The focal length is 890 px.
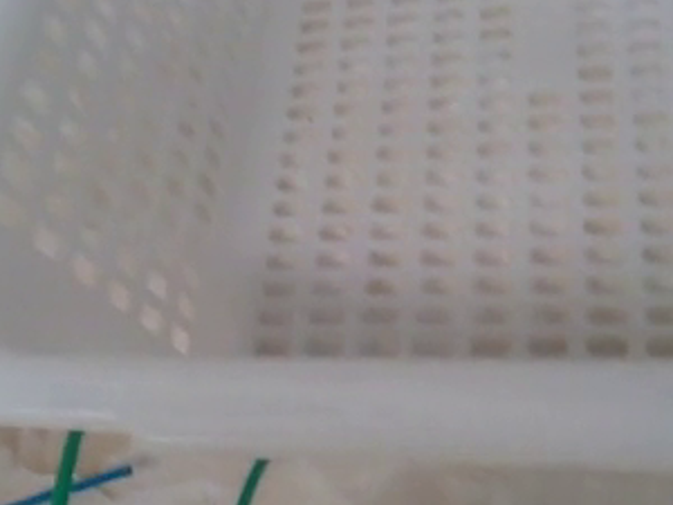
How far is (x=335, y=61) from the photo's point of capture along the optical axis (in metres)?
0.313

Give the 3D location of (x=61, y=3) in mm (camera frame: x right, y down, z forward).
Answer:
(-67, -60, 220)

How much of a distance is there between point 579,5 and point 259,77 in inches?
4.39

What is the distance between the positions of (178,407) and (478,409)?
0.049m

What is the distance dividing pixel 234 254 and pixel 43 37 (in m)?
0.094

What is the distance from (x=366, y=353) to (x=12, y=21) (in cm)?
12.8

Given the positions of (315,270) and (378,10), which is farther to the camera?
(378,10)

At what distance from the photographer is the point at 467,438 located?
0.131m

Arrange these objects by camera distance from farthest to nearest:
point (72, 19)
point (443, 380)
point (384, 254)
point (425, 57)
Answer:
point (425, 57), point (384, 254), point (72, 19), point (443, 380)

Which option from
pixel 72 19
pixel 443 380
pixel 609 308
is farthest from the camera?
pixel 609 308

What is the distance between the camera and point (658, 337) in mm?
240

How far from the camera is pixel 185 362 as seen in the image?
5.83 inches

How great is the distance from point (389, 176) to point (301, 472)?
99 mm

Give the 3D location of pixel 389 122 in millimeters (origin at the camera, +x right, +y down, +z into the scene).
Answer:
(17, -42, 295)

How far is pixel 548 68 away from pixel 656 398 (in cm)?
18.6

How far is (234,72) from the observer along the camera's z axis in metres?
0.302

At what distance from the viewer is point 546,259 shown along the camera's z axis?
26.3cm

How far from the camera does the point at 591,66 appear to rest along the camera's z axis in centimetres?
29.2

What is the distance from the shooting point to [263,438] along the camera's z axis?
13.8 centimetres

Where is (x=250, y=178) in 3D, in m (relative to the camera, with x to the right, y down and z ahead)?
(-0.029, -0.024, 0.295)

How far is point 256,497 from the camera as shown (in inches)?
9.67

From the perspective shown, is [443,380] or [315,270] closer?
[443,380]
